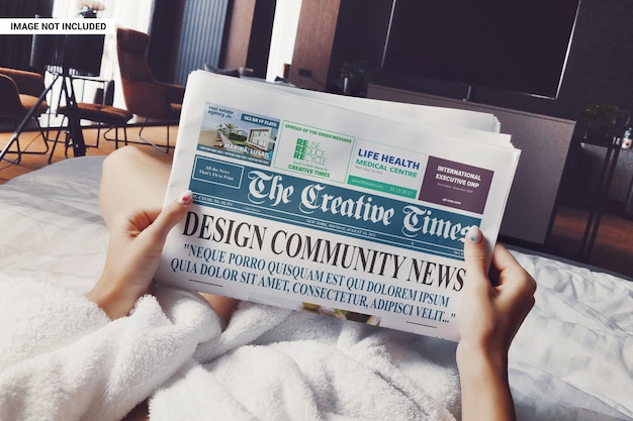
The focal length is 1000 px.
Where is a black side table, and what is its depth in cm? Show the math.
Location: (599, 191)
Edges: (585, 262), (609, 135)
Size in pixels = √((609 - 585)² + (262 - 135)²) = 129 px
Actual size ≈ 47.2 cm
Depth = focal length · actual size / size in pixels = 1000 · 47.2 / 129 = 365.9 cm
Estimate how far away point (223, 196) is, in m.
1.345
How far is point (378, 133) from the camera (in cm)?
134.2
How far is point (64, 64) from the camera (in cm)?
369.1
